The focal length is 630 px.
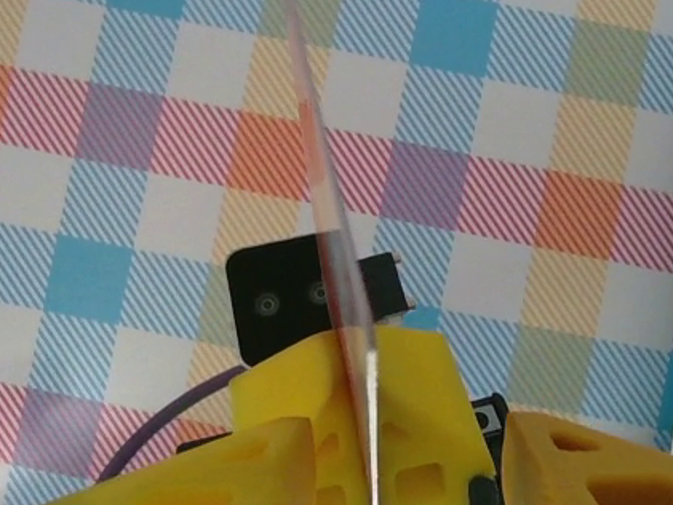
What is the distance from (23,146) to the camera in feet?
2.436

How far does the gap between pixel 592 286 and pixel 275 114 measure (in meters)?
0.406

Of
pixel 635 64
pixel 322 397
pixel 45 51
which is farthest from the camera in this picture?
pixel 45 51

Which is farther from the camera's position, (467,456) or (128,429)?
(128,429)

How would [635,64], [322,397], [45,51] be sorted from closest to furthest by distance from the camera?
[322,397], [635,64], [45,51]

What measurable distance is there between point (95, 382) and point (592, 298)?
0.567m

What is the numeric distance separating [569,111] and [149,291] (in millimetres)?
516

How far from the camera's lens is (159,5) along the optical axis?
0.720 m

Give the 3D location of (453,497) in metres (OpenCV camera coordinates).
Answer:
(0.023, 0.049, 0.126)

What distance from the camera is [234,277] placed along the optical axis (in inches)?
8.51

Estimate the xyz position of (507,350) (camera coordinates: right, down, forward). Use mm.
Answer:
(192, 110, 696)

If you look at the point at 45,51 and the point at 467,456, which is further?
the point at 45,51

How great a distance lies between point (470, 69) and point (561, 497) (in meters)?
0.678

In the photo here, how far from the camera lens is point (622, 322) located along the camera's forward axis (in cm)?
68.3

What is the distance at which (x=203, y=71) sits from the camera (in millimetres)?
717

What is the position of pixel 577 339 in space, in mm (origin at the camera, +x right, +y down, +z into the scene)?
(271, 98, 688)

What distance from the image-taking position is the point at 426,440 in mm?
119

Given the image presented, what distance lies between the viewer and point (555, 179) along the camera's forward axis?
684 mm

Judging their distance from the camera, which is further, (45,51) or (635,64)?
(45,51)

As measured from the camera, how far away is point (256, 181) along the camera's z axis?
2.348 feet

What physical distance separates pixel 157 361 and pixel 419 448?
0.656 meters

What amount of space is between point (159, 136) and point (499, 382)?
47.3cm

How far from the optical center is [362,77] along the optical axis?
0.700 meters
